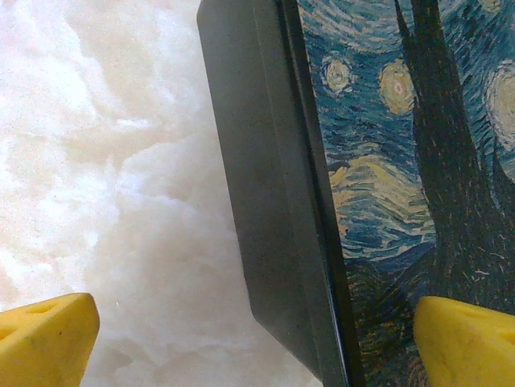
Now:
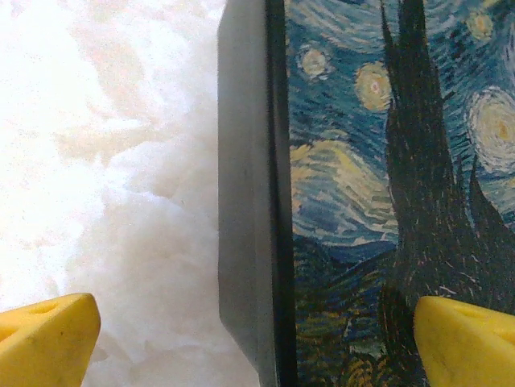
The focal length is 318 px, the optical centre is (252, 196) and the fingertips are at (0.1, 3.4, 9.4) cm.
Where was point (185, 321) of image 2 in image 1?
[205, 322]
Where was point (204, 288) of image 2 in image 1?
[223, 288]
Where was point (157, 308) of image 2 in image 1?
[177, 311]
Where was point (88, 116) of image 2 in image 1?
[96, 117]
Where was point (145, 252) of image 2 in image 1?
[164, 257]
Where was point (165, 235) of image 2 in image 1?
[183, 238]
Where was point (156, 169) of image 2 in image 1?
[170, 171]
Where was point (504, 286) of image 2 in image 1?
out of view
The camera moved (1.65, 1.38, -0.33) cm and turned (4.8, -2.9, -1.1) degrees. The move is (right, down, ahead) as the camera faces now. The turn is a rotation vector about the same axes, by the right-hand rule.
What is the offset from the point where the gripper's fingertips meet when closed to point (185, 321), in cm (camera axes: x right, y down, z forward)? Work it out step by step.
Match in image 1: (205, 322)
Lens distortion: small
With the camera's turn undone = (205, 322) rotated by (-4.8, 2.9, 1.1) degrees = (217, 352)
Parallax in x = 217 − 185 = 32 px
Pixels from centre = 217 − 252 = -35 px
Depth = (focal length × move right − pixels from centre × move ahead) / parallax = (318 × 1.65 − (-35) × (-0.33)) / 32 = (524.7 − 11.55) / 32 = 513.15 / 32 = 16.0 cm
Right of the camera = (x − centre x) × depth / focal length = (185 − 252) × 16.0 / 318 = -3.4 cm
Down from the camera = (y − centre y) × depth / focal length = (321 − 196) × 16.0 / 318 = 6.3 cm
From the fingertips = (right, down, depth) − fingertips = (-3.4, 6.3, 16.0) − (0.1, 3.4, 9.4) = (-3.5, 2.9, 6.6) cm
Between the fingers? no
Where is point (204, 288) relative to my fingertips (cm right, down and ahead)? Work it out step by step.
Match in image 1: (223, 288)
Lens distortion: small
With the camera's turn undone = (223, 288) rotated by (-4.8, 2.9, 1.1) degrees = (237, 317)
Parallax in x = 237 − 204 = 33 px
Pixels from centre = 237 − 252 = -15 px
Depth = (focal length × move right − pixels from centre × move ahead) / parallax = (318 × 1.65 − (-15) × (-0.33)) / 33 = (524.7 − 4.95) / 33 = 519.75 / 33 = 15.8 cm
Right of the camera = (x − centre x) × depth / focal length = (204 − 252) × 15.8 / 318 = -2.4 cm
Down from the camera = (y − centre y) × depth / focal length = (288 − 196) × 15.8 / 318 = 4.6 cm
From the fingertips = (right, down, depth) − fingertips = (-2.4, 4.6, 15.8) − (0.1, 3.4, 9.4) = (-2.5, 1.2, 6.4) cm
Between the fingers? no
